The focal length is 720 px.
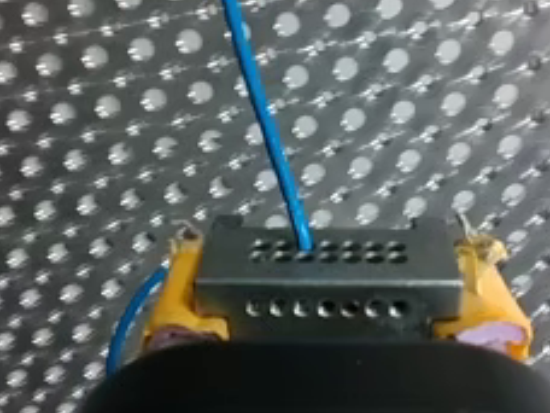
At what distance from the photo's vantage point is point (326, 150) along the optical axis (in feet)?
1.071

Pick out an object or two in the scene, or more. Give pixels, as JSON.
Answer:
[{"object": "blue cable", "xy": [256, 95]}, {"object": "dark grey connector", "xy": [324, 281]}]

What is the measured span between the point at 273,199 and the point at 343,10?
8.9 cm

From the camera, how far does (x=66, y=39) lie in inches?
13.21

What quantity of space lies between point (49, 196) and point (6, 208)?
0.077ft

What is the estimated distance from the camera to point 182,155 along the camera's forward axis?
341 mm

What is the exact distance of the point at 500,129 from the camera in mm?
309

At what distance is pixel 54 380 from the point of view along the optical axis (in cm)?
38.9

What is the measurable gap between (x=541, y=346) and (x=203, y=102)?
194 millimetres

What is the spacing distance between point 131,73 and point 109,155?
0.040m

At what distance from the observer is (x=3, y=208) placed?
1.202ft

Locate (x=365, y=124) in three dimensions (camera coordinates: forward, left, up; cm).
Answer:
(32.0, -4.0, 3.6)

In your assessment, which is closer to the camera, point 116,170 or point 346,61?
point 346,61

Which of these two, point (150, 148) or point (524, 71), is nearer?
point (524, 71)

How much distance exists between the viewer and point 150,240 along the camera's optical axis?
0.359 metres

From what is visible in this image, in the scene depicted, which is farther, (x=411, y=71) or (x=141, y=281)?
(x=141, y=281)

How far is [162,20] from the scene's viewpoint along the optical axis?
1.065 ft

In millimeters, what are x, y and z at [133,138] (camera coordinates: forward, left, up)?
(343, 65, 31)
